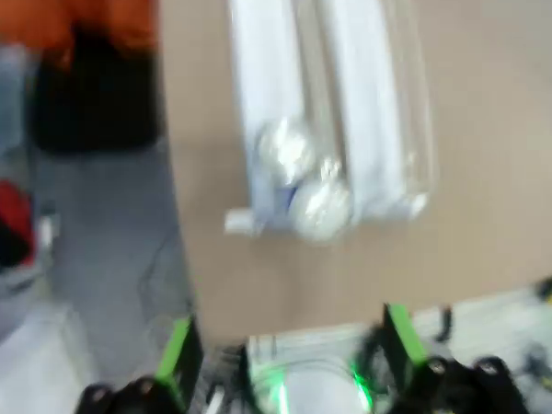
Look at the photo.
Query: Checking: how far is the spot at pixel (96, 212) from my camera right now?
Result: 129.7 centimetres
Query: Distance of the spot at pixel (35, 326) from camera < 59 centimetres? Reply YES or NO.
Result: NO
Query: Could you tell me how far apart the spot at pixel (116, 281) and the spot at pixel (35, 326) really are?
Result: 55.9 centimetres
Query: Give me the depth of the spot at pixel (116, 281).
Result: 133.5 centimetres
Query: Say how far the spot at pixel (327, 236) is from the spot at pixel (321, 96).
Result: 20.2 centimetres
